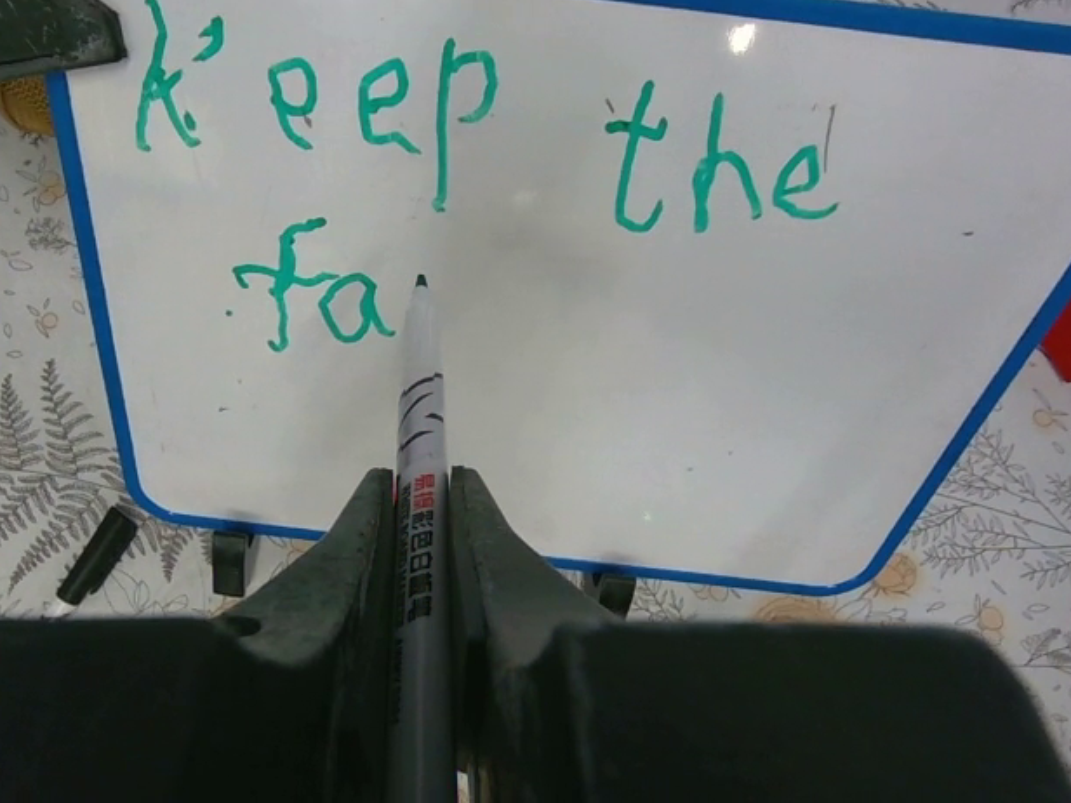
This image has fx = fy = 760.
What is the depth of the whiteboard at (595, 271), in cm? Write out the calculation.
True span ~ 30.3 cm
Edge pixels: (75, 213), (1049, 322)
Apparent span = sqrt((1049 - 75)**2 + (322 - 213)**2) = 980 px
Distance from the camera = focal length * true span / apparent span = 760 * 30.3 / 980 = 23.5 cm
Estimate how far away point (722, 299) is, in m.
0.233
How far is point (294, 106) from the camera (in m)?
0.206
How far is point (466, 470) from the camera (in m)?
0.141
